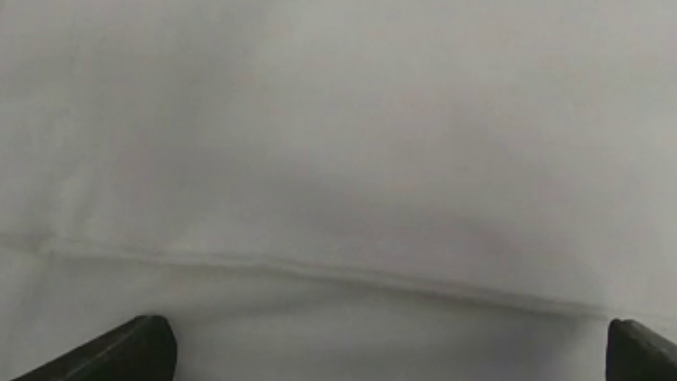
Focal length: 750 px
[INFO] tool tip to the thin fabric seen at (383, 64) along axis (cm): 4.5
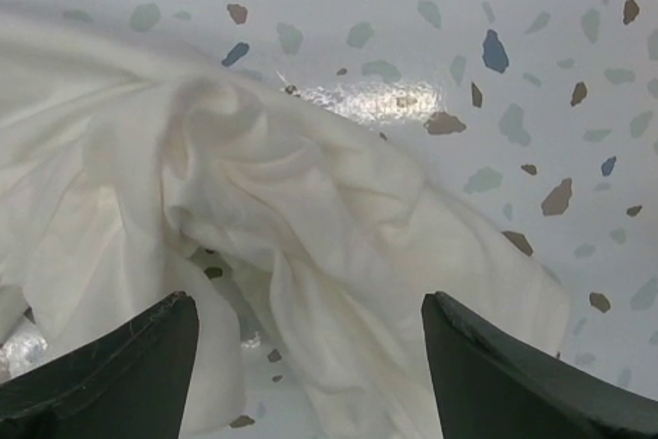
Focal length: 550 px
[INFO] tool tip to the thin fabric seen at (48, 167) along axis (cm): 7.0
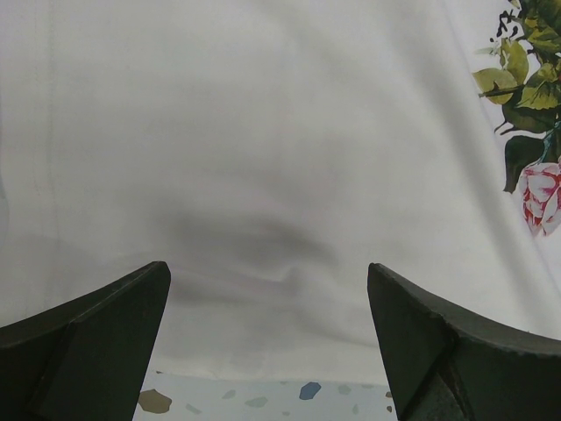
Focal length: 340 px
[INFO] tool tip to the thin fabric seen at (267, 146) along axis (cm): 6.3
